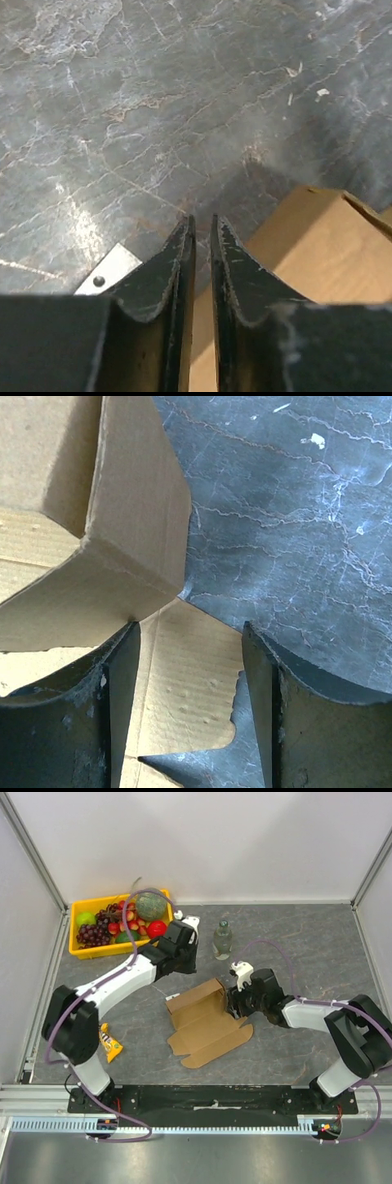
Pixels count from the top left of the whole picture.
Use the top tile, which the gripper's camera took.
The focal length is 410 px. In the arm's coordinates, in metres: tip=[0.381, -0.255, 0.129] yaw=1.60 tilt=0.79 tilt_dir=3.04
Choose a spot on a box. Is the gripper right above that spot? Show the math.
Box: pixel (341, 251)
Where the gripper would land: (179, 187)
Offset right in the image ≈ 0.069 m
Offset up in the image ≈ -0.021 m
Image right, in the arm's axes = (cos(yaw), sin(yaw)) = (cos(1.60), sin(1.60)) = (-0.029, 1.000)
Image up, in the arm's axes = (-sin(yaw), cos(yaw)) = (-1.000, -0.029)
Move = offset right × image right + offset up × image up = 0.069 × (-0.029, 1.000) + (-0.021) × (-1.000, -0.029) = (0.019, 0.070) m
New position = tip + move = (0.381, -0.255) + (0.019, 0.070) = (0.400, -0.185) m
Length of the move = √(0.019² + 0.070²) = 0.073 m
Lined up (within 0.02 m)? 0.073 ≥ 0.02, so no
